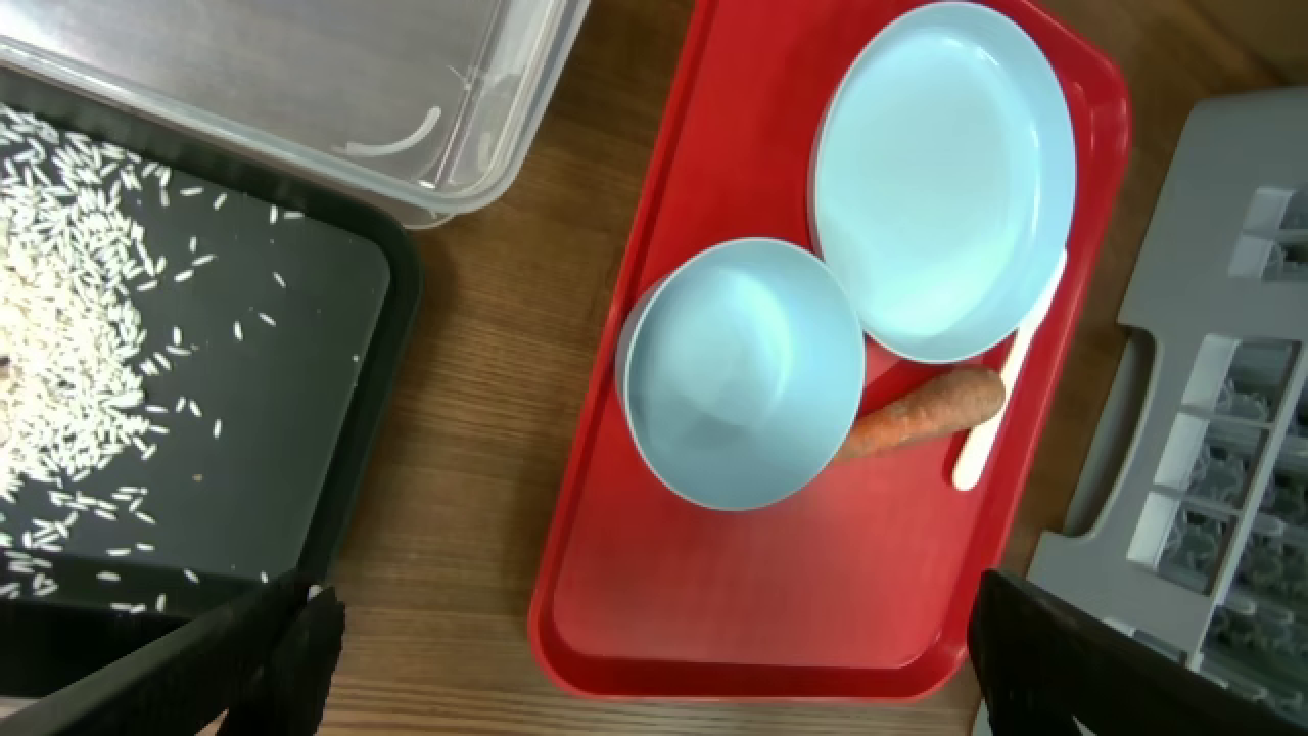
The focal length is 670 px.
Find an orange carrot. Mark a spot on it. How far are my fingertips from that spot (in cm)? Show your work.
Where the fingertips would meet: at (649, 605), depth ≈ 9.5 cm
Orange carrot: at (955, 399), depth ≈ 36.1 cm
Ahead = object depth - fingertip depth = 36.1 - 9.5 = 26.6 cm
Right of the fingertips ≈ 16.5 cm
Down from the fingertips ≈ -1.8 cm
Distance = sqrt(ahead^2 + right^2 + down^2) = sqrt(26.6^2 + 16.5^2 + (-1.8)^2) = 31.4 cm
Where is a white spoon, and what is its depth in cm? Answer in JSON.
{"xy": [973, 456], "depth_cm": 40.5}
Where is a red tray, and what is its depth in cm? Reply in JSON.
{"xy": [798, 600], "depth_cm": 37.9}
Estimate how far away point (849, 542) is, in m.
0.387
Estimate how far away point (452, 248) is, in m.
0.278
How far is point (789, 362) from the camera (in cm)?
33.7
